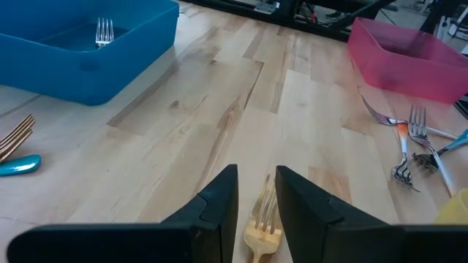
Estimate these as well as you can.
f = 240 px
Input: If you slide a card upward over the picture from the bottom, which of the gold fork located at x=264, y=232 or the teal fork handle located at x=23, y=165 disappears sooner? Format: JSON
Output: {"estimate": "the gold fork"}
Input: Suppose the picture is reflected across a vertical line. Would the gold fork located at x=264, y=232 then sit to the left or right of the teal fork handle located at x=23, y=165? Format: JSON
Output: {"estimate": "left"}
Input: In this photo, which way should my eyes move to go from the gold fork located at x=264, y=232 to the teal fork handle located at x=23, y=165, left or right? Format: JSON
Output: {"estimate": "left"}
